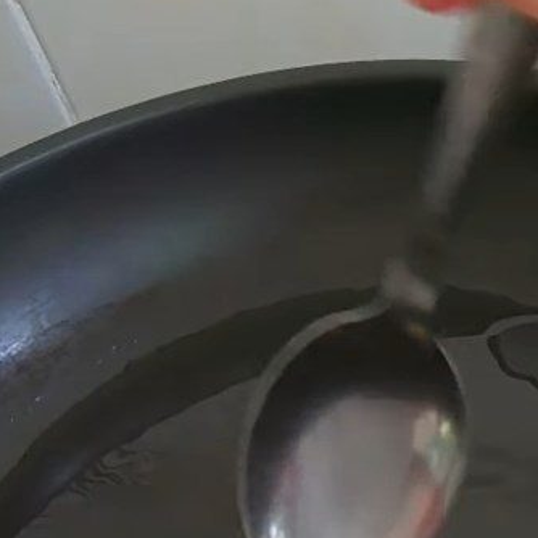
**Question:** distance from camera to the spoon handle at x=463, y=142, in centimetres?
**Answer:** Somewhere near 44.5 centimetres.

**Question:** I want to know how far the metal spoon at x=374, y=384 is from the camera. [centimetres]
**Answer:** Maybe 50.1 centimetres.

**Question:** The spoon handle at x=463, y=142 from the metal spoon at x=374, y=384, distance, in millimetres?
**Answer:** Straight line: 73 millimetres.

